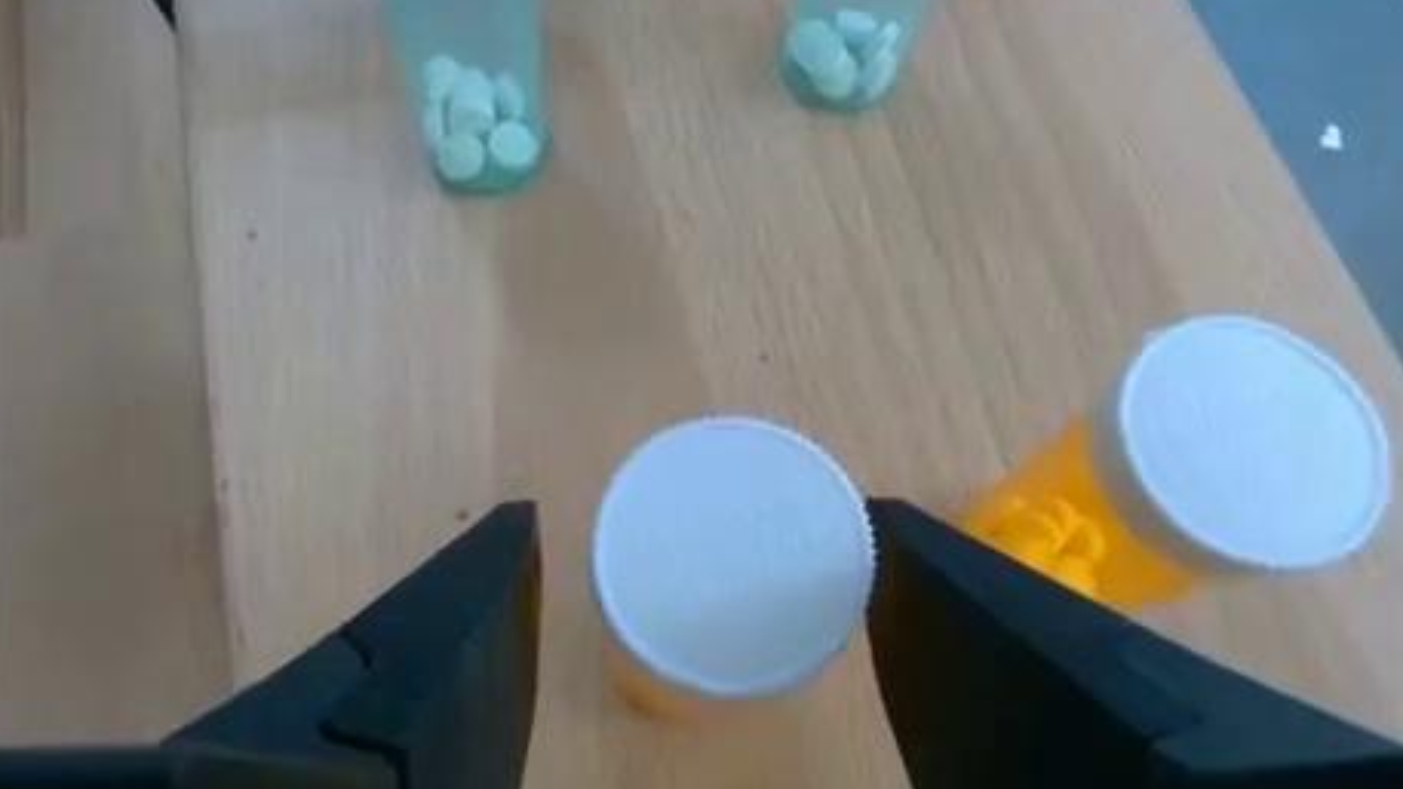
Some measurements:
Quick one: is the white bottle cap at (1238, 434) under 1 centimeter wide? (Y/N) N
